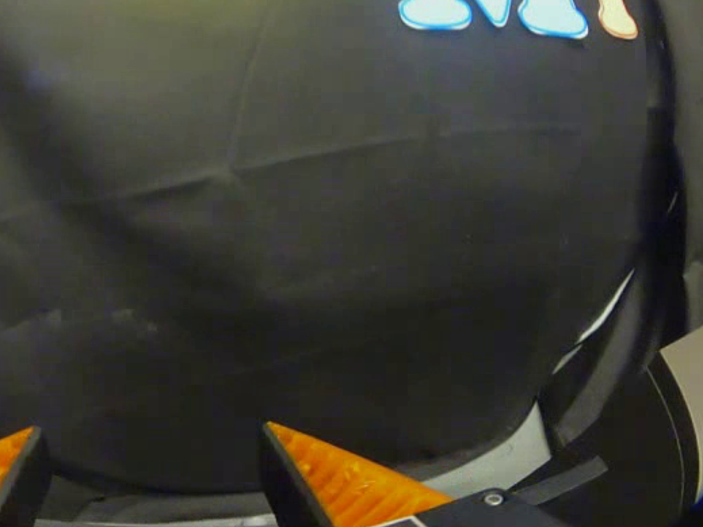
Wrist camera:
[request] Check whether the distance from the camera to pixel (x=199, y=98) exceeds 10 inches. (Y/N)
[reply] Y.
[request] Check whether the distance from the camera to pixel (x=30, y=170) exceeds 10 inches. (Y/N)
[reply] Y.
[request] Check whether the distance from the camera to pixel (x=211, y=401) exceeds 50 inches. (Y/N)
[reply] N.
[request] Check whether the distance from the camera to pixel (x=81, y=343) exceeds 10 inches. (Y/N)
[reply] Y.
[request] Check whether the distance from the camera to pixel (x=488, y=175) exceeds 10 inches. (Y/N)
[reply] Y.
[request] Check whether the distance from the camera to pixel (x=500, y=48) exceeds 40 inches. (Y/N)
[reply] N.
